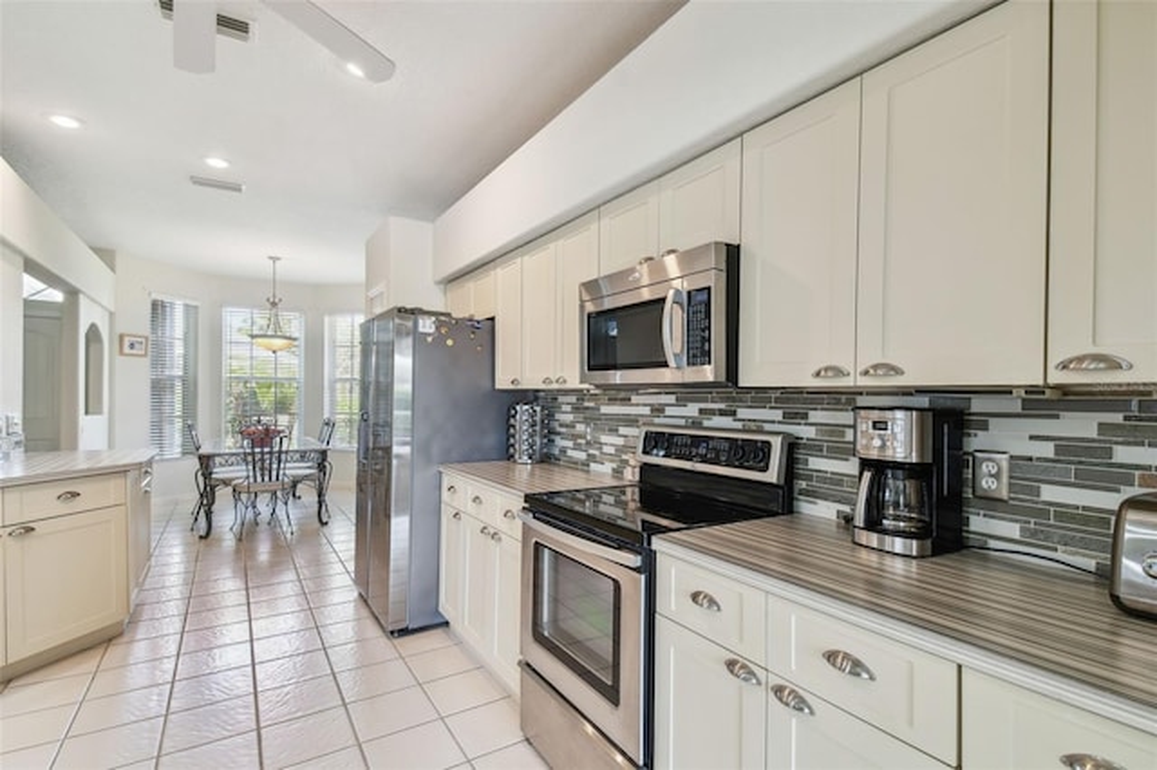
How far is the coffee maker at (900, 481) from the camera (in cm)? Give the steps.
Opposite edges: (905, 406), (905, 556)
True size ~ 37.9 cm
Apparent size = 556 - 406 = 150 px
Focal length ~ 560 px
Depth = focal length * true size / apparent size = 560 * 37.9 / 150 = 141.5 cm
